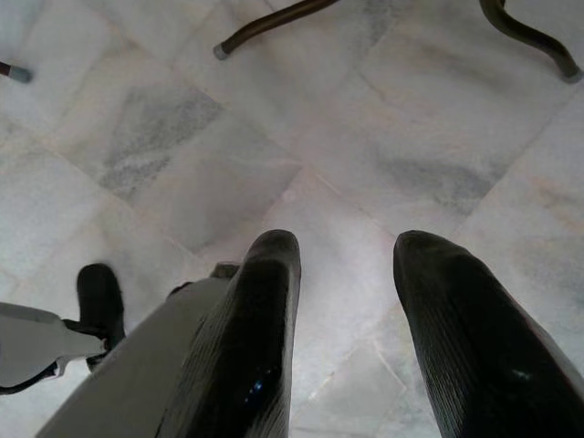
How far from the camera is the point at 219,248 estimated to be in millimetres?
662

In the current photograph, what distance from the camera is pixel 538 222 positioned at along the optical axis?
2.131ft

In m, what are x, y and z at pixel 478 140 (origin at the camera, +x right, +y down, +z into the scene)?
(0.338, -0.136, 0.662)

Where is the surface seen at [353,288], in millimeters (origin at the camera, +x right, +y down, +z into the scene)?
(108, 128, 647)

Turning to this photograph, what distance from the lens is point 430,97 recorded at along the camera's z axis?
670 mm

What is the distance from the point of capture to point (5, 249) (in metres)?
0.67

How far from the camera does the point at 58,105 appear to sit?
69.4cm

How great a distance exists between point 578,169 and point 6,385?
0.89 m

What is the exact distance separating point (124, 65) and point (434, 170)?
24.18 inches

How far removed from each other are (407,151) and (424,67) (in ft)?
0.53

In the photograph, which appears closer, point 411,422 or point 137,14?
point 411,422

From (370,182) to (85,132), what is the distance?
538 mm

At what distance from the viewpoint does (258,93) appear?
68.3 centimetres

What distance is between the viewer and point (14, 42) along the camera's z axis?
708mm

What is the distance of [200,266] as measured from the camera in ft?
2.17

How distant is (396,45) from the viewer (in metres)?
0.68

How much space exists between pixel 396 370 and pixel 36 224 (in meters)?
0.70

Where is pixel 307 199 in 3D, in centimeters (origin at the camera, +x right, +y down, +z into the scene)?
(2.7, -3.0, 66.2)

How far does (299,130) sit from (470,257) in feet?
2.04

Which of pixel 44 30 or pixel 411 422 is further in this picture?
pixel 44 30
